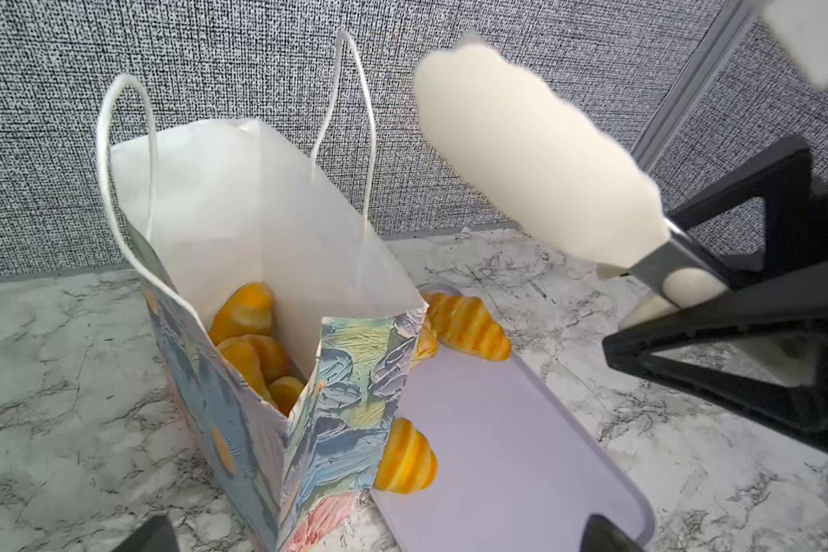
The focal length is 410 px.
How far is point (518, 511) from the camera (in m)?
0.42
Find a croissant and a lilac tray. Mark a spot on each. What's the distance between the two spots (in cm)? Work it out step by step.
Croissant: at (464, 326), depth ~ 53.0 cm
Lilac tray: at (489, 533), depth ~ 40.5 cm
Gap across the image ~ 18.4 cm
Depth gap = 53.0 - 40.5 = 12.5 cm
Distance = sqrt(gap across the image**2 + depth gap**2) = sqrt(18.4**2 + 12.5**2) = 22.2 cm
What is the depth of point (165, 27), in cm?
42.4
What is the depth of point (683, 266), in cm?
13.7
